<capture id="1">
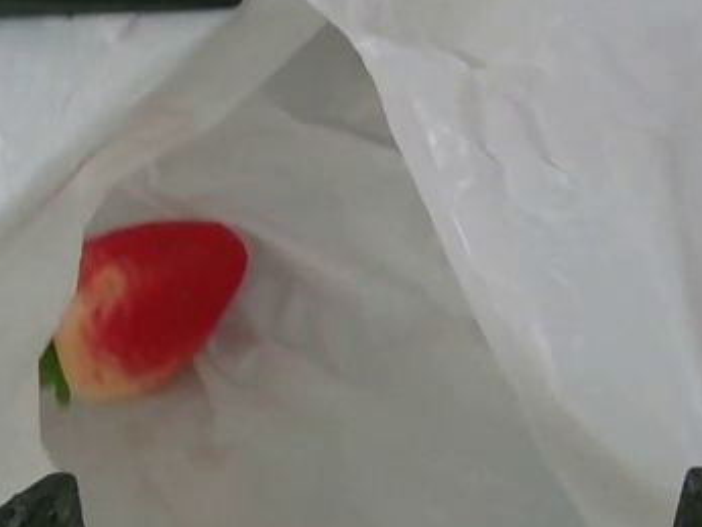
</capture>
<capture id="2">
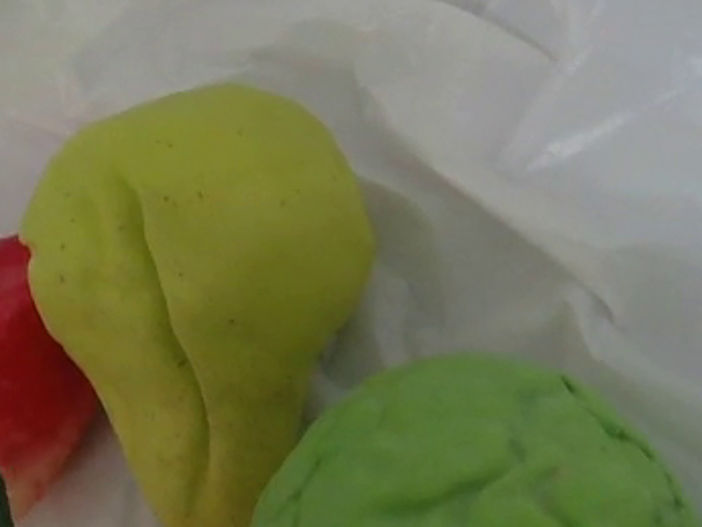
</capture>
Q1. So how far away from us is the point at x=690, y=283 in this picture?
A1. about 6.1 inches

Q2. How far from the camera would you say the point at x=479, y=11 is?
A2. about 7.6 inches

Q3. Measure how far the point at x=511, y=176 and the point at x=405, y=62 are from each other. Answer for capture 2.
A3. about 1.7 inches

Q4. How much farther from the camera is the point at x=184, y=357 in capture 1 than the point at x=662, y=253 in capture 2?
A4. 5.0 inches

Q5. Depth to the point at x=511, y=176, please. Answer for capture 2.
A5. about 6.8 inches

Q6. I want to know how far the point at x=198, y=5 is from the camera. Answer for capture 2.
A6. about 9.1 inches

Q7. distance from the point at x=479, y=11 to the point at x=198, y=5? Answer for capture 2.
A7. about 3.4 inches

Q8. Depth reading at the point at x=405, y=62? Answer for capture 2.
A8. about 7.6 inches

